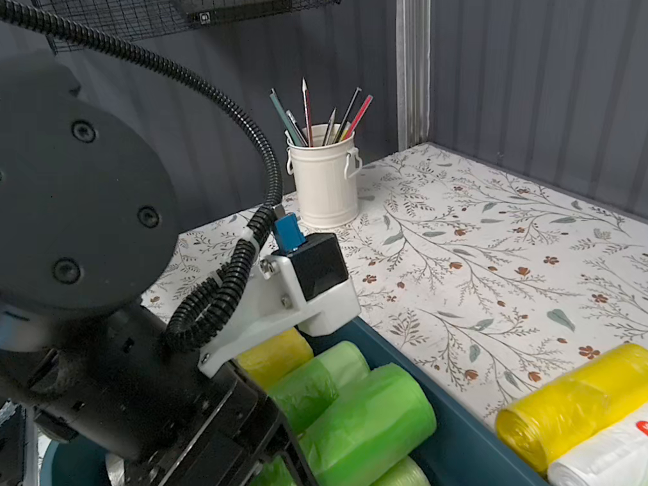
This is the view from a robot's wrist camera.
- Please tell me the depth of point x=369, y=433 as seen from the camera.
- Approximately 25.0 centimeters.
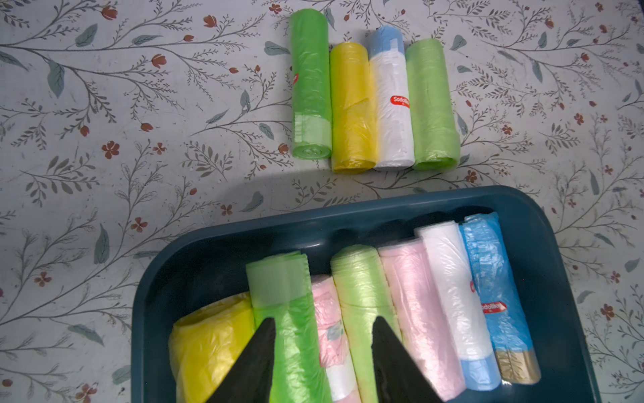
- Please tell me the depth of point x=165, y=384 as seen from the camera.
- Approximately 16.1 centimeters.
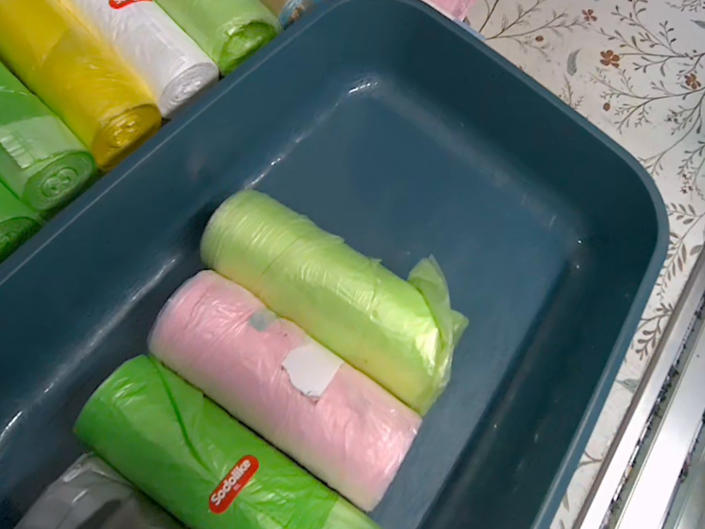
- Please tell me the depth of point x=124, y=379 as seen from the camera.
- Approximately 28.3 centimeters.
